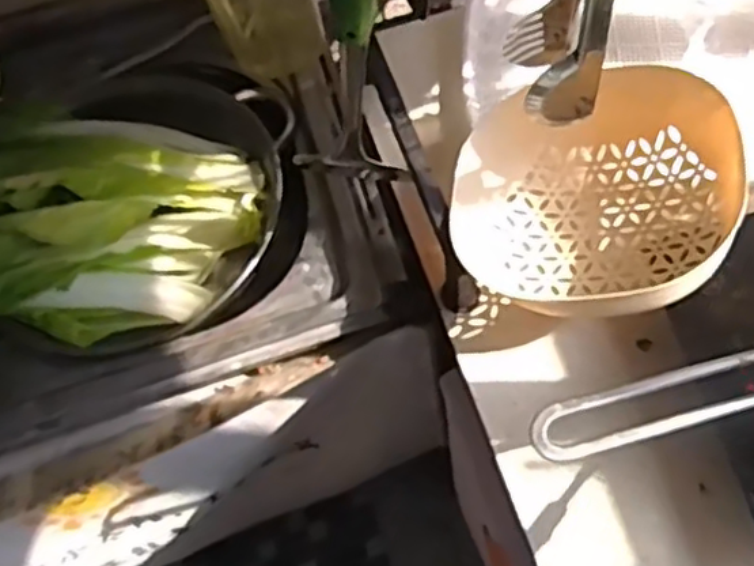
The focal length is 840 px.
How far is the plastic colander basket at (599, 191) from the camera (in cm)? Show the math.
Opposite edges: (451, 191), (748, 191)
Real span ≈ 24.1 cm
Span in the image = 748 - 451 = 297 px
Depth = focal length × real span / span in the image = 840 × 24.1 / 297 = 68.2 cm
